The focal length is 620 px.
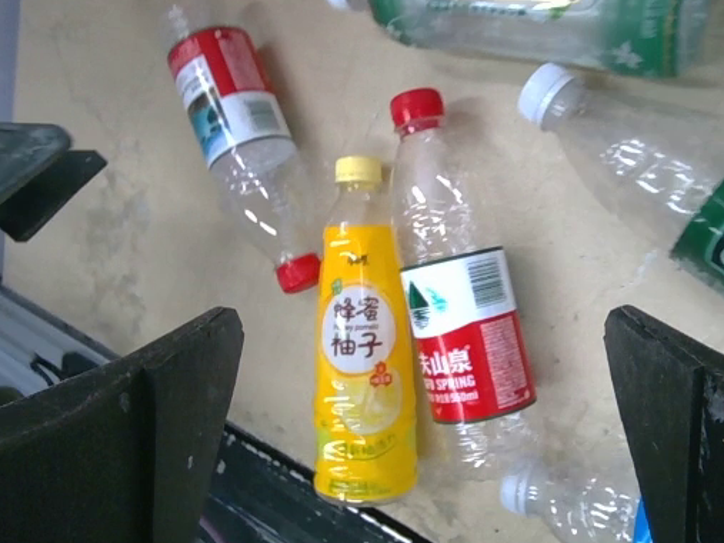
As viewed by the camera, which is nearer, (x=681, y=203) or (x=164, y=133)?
(x=681, y=203)

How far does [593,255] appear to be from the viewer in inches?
13.64

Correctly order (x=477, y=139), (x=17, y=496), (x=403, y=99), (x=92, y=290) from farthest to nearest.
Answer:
(x=92, y=290), (x=477, y=139), (x=403, y=99), (x=17, y=496)

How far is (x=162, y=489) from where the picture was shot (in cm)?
11.1

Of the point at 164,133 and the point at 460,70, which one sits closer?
the point at 460,70

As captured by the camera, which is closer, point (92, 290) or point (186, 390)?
point (186, 390)

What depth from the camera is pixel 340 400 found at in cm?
38.2

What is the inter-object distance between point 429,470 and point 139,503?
0.352 metres

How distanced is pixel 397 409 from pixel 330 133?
0.658 feet

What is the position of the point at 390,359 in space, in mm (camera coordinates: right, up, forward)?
(19, -54, 384)

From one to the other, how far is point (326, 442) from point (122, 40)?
1.363 feet

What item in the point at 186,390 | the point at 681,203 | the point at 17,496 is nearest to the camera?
the point at 17,496

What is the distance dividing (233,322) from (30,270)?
2.133 ft

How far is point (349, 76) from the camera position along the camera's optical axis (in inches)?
17.08

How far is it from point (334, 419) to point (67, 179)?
0.235 m

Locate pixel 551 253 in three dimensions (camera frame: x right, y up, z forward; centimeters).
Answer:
(11.4, 1.1, 36.1)

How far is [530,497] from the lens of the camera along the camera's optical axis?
341mm

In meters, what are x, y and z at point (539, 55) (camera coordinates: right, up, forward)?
(0.093, 0.113, 0.312)

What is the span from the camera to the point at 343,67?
17.18 inches

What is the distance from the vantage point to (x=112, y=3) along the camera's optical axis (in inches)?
22.84

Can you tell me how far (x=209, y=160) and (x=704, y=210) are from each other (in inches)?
12.40

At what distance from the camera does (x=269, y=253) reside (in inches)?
17.26

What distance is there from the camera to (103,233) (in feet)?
2.049
